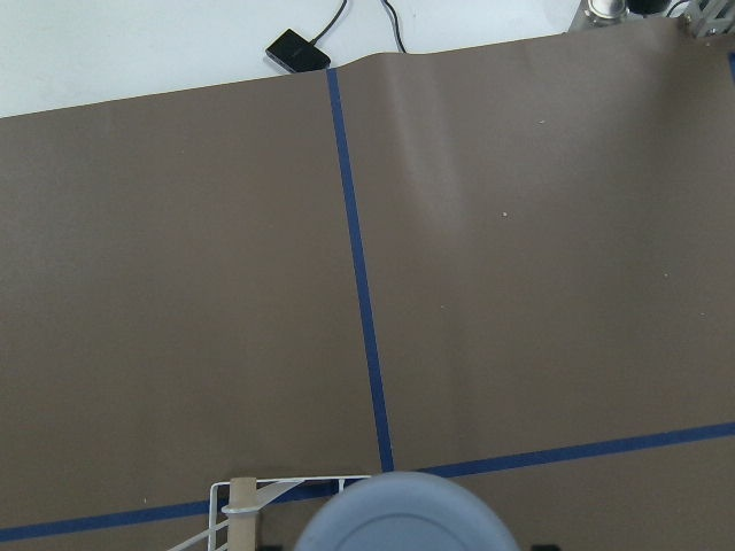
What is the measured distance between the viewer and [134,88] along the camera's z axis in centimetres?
66.6

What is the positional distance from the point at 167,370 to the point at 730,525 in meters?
0.480

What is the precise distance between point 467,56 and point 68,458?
53.1 centimetres

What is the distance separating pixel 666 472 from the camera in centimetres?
42.9

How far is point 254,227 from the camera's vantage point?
505mm

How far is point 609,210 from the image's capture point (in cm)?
49.2

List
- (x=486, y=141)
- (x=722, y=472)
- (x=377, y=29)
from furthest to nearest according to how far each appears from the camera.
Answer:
1. (x=377, y=29)
2. (x=486, y=141)
3. (x=722, y=472)

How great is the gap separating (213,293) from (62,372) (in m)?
0.149

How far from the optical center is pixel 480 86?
534 millimetres

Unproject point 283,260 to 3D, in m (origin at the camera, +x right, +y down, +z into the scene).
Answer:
(-0.078, -0.017, 0.495)

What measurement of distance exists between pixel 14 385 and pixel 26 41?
0.483m

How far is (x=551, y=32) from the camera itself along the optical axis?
66.9 centimetres

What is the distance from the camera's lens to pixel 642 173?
1.641 feet

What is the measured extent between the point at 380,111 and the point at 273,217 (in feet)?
0.495

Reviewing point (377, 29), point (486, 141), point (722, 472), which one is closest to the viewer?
point (722, 472)

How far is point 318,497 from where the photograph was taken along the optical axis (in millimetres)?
434

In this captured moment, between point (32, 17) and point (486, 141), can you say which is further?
point (32, 17)

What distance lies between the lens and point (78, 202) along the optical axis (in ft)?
1.709

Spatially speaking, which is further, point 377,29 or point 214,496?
point 377,29

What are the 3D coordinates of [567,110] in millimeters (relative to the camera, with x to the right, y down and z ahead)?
(196, -164, 522)

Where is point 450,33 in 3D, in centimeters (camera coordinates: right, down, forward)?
(10.5, -30.9, 67.5)

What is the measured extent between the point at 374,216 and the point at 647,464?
1.022ft
